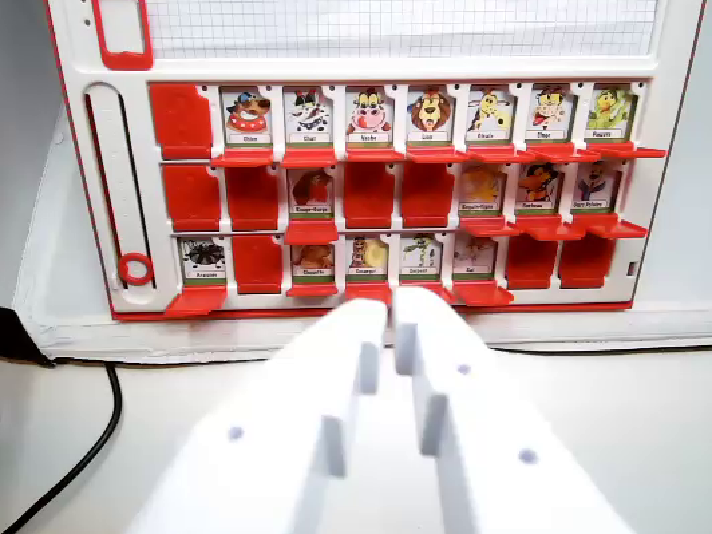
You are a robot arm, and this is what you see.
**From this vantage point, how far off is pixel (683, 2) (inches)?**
8.8 inches

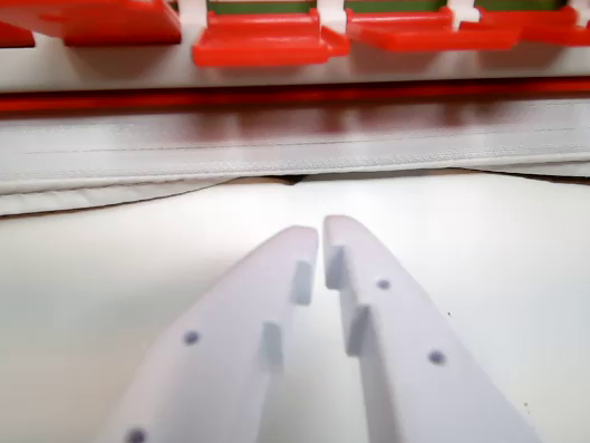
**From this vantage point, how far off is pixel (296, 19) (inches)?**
3.4 inches

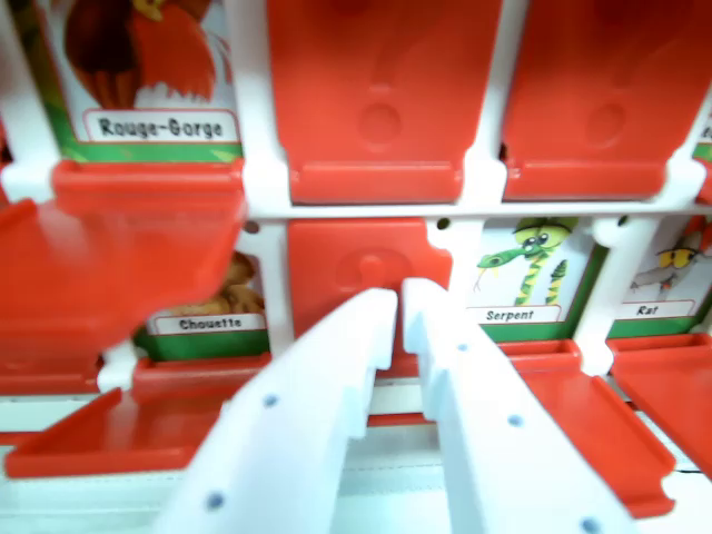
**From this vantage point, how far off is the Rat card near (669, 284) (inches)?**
3.3 inches

